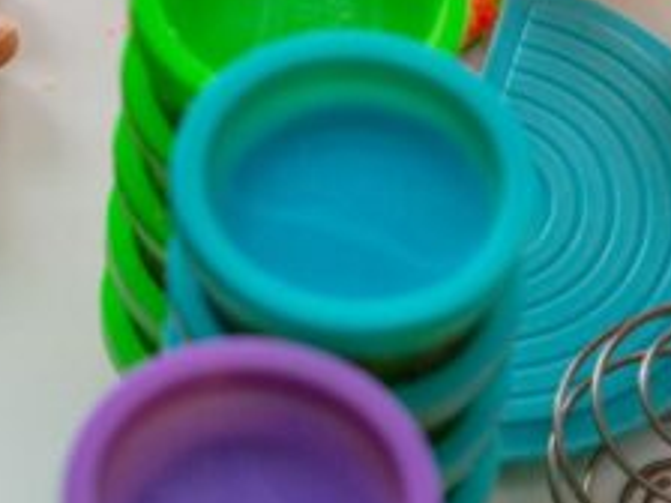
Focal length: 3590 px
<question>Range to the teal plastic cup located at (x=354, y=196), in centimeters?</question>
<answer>The range from the camera to the teal plastic cup located at (x=354, y=196) is 62.3 cm.</answer>
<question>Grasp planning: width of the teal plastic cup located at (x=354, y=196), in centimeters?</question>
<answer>The real-world width of the teal plastic cup located at (x=354, y=196) is close to 6.3 cm.</answer>
